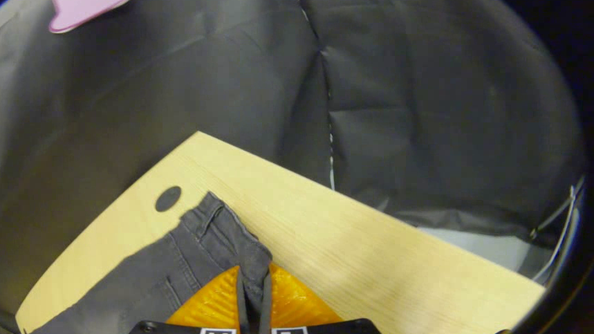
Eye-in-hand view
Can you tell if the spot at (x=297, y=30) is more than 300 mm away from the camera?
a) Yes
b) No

a

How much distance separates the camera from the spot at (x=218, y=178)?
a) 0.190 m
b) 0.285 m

b

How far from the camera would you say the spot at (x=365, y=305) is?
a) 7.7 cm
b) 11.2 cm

b

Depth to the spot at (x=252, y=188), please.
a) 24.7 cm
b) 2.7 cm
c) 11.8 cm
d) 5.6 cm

a

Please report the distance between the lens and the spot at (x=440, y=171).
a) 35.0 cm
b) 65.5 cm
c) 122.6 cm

b

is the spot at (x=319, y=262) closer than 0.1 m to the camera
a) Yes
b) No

b

